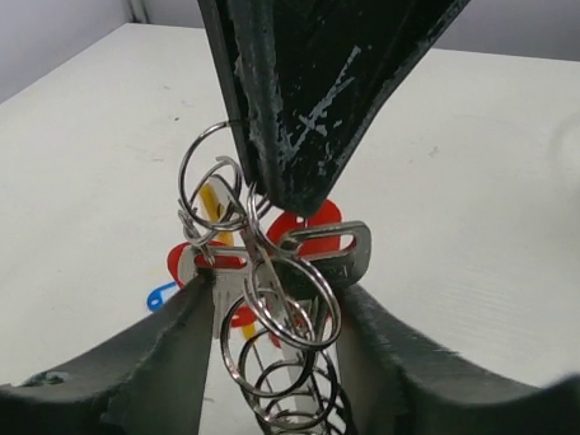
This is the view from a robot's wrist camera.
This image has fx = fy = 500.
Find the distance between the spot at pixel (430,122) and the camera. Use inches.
19.2

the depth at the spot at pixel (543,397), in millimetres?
34

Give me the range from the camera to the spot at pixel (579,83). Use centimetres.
51.1

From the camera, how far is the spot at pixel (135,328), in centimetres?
9.7

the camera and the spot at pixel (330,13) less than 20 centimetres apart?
yes

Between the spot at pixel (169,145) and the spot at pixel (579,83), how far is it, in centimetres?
42.1

